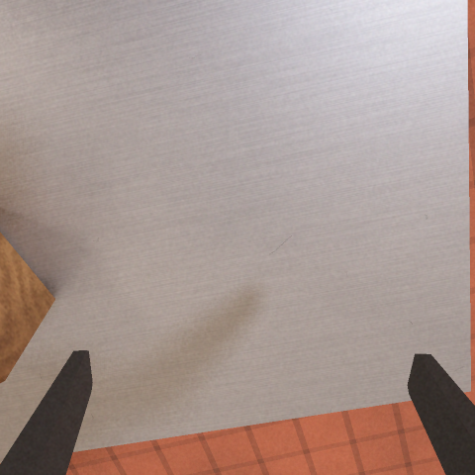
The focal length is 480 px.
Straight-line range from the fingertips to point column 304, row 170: 9.3 cm.
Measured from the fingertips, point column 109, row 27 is 12.7 cm away.
